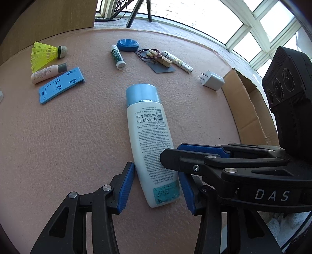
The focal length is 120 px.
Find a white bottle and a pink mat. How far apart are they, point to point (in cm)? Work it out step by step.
White bottle: pixel (151, 148), depth ≈ 11.8 cm
Pink mat: pixel (58, 136), depth ≈ 10.8 cm
Offset across the image ≈ 11.3 cm
Depth offset = 11.8 - 10.8 = 1.0 cm
Total distance = √(offset across the image² + depth offset²) = √(11.3² + 1.0²) = 11.3 cm
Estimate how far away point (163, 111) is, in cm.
14.1
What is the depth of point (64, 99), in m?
0.126
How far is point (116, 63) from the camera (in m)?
0.176
